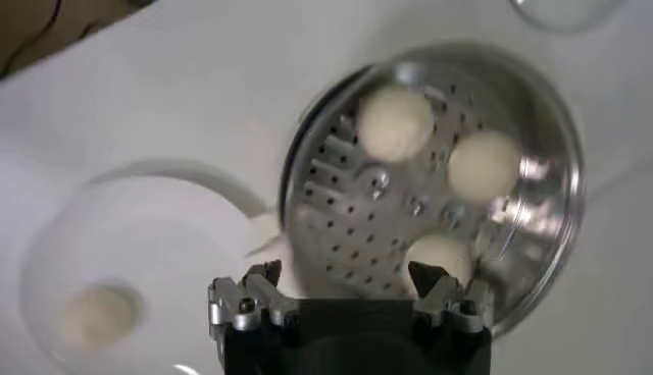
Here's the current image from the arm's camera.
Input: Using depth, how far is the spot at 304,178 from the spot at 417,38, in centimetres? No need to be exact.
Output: 30 cm
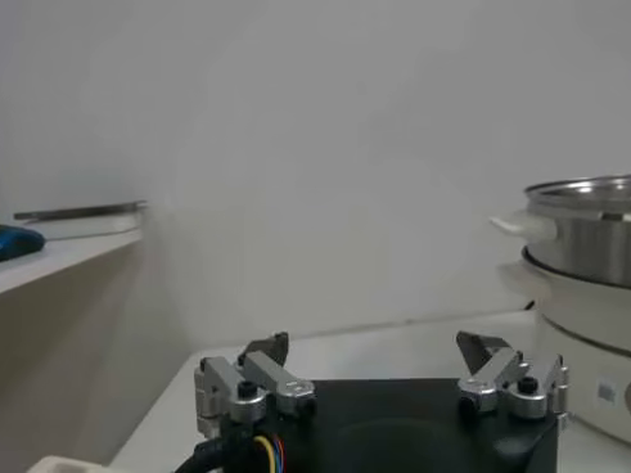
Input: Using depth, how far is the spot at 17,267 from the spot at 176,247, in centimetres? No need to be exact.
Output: 28 cm
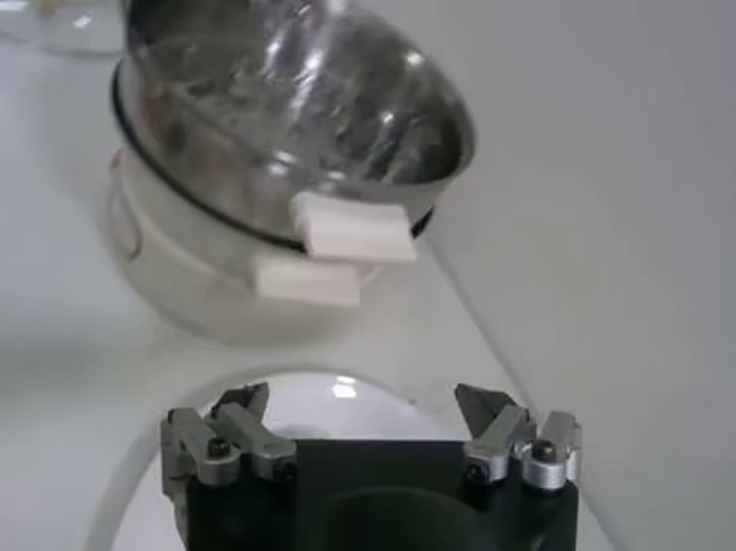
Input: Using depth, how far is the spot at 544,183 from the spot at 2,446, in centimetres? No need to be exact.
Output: 55 cm
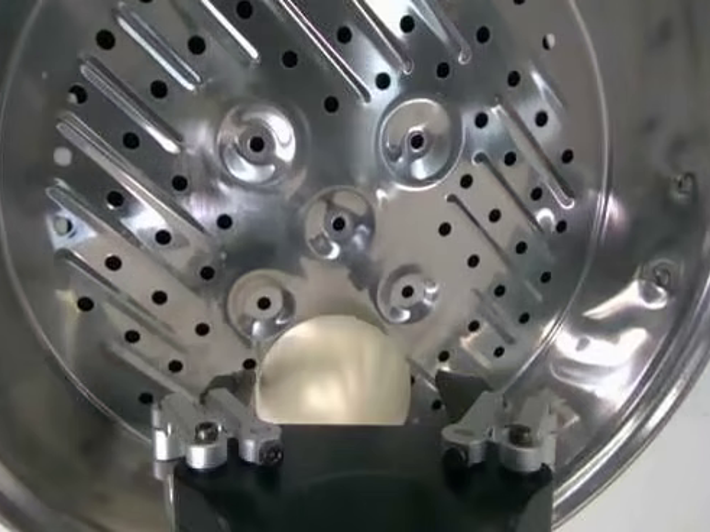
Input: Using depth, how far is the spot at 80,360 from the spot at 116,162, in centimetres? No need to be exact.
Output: 9 cm
